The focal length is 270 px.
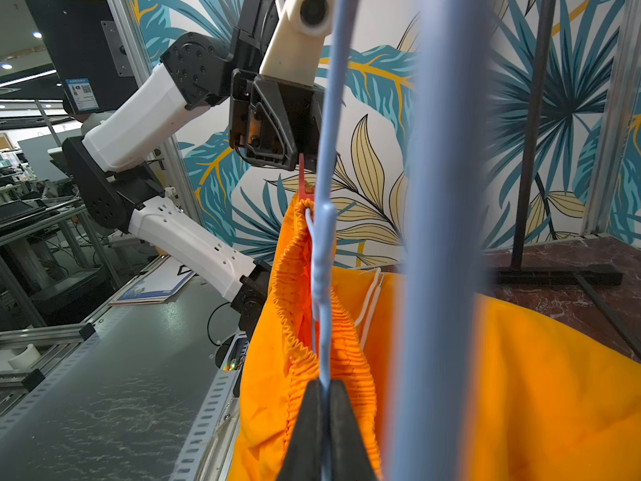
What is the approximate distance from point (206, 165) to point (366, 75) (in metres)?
0.445

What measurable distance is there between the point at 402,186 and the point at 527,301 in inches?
13.67

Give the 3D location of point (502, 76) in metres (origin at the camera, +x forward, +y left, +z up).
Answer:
(0.580, -0.392, 0.329)

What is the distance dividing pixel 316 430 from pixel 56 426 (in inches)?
24.34

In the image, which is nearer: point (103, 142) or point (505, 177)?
point (103, 142)

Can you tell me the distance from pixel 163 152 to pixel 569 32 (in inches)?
36.69

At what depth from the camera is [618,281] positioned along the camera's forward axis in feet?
1.540

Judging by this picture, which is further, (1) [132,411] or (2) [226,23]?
(2) [226,23]

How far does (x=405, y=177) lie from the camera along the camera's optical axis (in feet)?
2.238

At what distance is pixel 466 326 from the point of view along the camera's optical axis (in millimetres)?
61

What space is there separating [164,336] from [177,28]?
62.5 centimetres

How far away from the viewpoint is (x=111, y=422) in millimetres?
440

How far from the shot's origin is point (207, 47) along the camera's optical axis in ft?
0.965

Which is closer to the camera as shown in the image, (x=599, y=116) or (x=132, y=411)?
(x=132, y=411)

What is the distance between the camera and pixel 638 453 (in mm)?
167

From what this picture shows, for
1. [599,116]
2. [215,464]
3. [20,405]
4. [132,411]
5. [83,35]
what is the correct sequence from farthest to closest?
1. [83,35]
2. [599,116]
3. [20,405]
4. [132,411]
5. [215,464]

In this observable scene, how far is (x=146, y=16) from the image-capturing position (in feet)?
1.935

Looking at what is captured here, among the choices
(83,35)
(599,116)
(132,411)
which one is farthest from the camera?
(83,35)

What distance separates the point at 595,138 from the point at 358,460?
870mm

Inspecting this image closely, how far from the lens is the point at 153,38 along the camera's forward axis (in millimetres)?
606

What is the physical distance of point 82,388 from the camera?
1.689 feet

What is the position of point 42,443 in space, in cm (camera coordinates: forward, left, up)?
(43.0, 42.8, -29.2)

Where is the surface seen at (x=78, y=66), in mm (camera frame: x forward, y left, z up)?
(669, 588, 396)
